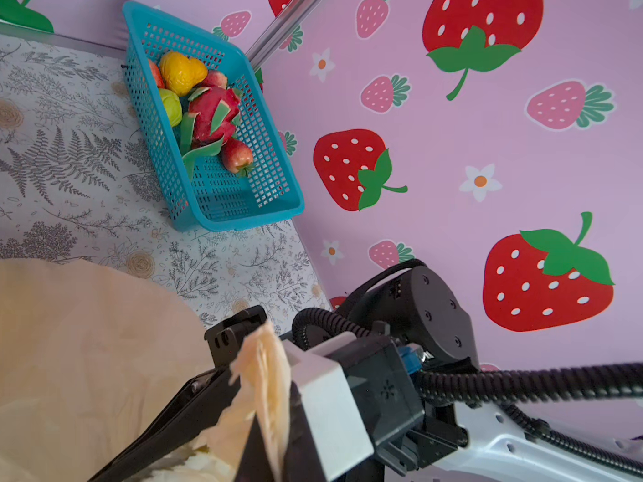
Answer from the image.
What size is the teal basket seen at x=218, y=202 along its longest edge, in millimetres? 360 millimetres
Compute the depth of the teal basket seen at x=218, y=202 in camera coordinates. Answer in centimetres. 57.6 centimetres
